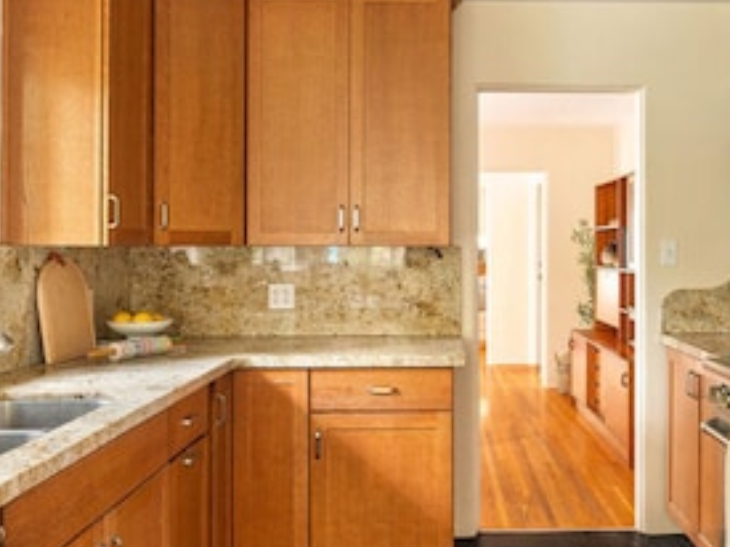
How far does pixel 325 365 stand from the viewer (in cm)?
268

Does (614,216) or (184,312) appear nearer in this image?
(184,312)

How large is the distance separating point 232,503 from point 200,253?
1126 mm

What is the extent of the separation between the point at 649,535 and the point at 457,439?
3.20ft

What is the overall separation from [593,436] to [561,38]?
2876 millimetres

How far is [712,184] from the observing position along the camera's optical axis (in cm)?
308

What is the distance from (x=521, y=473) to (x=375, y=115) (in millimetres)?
2323

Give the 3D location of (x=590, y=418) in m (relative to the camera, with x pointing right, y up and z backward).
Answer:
(1.67, -1.05, -5.12)

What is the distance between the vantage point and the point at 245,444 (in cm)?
275

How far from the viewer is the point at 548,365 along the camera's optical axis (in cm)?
669

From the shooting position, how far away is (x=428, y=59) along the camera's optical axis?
288cm

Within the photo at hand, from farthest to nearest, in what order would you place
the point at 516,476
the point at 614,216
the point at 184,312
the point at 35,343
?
the point at 614,216 > the point at 516,476 > the point at 184,312 > the point at 35,343

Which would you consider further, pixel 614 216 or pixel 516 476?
pixel 614 216

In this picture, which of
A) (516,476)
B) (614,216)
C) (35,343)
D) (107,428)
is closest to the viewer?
(107,428)

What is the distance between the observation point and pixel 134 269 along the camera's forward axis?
132 inches

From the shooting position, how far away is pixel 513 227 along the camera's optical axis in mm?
7655

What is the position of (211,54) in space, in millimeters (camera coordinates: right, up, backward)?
(-581, 864, -2894)

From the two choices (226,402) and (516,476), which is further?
(516,476)

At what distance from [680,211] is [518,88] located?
3.04ft

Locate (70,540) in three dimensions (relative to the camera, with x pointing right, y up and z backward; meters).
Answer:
(-0.61, -0.56, -1.66)

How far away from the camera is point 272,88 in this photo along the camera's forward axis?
2.96 meters

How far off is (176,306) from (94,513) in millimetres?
1649

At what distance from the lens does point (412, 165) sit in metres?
2.92
